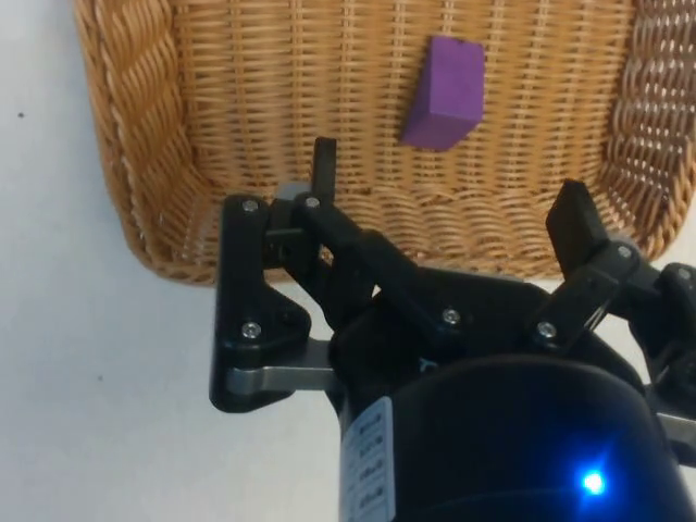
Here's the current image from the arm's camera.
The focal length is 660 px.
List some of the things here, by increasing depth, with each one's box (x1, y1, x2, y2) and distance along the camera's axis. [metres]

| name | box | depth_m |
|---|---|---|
| purple block | [401, 36, 485, 150] | 0.322 |
| brown wicker basket | [76, 0, 696, 283] | 0.332 |

